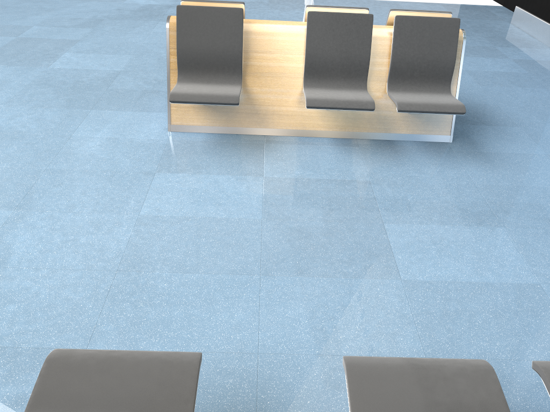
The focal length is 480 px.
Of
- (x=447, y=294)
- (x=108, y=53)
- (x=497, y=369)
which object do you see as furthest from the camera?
(x=108, y=53)

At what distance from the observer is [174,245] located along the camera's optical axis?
264 centimetres

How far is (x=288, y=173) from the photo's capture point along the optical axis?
333 cm

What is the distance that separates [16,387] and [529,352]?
2183mm

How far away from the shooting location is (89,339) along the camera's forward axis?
6.86 feet

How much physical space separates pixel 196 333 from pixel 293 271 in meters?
0.62

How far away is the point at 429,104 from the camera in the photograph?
3.41 m

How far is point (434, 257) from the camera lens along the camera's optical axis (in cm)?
265

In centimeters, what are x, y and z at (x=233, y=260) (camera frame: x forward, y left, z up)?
(256, 22, -30)

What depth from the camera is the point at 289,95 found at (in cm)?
373

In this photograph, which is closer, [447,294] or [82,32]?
[447,294]

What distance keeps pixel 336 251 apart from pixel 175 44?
6.82 feet

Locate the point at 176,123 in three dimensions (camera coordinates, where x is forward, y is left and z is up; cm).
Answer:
(376, 77, 66)

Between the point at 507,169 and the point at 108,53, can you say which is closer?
the point at 507,169

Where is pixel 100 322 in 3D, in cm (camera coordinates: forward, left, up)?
(217, 80, -53)

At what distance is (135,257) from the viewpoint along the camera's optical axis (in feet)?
8.33

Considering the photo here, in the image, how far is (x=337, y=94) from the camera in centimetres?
353

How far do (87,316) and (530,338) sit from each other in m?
2.05

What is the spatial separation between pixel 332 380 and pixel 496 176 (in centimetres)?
219

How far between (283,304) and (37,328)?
44.0 inches

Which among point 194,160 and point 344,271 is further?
point 194,160

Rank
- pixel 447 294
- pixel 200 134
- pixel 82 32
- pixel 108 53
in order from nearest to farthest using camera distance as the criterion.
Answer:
1. pixel 447 294
2. pixel 200 134
3. pixel 108 53
4. pixel 82 32

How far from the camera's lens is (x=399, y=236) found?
9.17 ft
